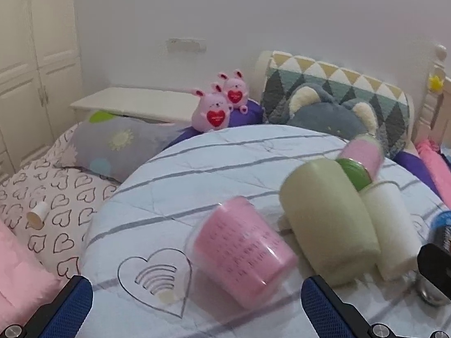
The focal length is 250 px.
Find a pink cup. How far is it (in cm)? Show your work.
Pixel: (236, 246)
Endpoints: (206, 219), (279, 285)
Apparent span = √((279 − 206)² + (285 − 219)²) = 98 px
Actual span ≈ 7.0 cm
Depth = focal length × actual span / apparent span = 250 × 7.0 / 98 = 17.9 cm
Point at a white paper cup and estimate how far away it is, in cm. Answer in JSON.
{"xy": [397, 235], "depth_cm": 17.7}
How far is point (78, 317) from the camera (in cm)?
9.1
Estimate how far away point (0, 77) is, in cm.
104.2
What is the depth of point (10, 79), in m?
1.11
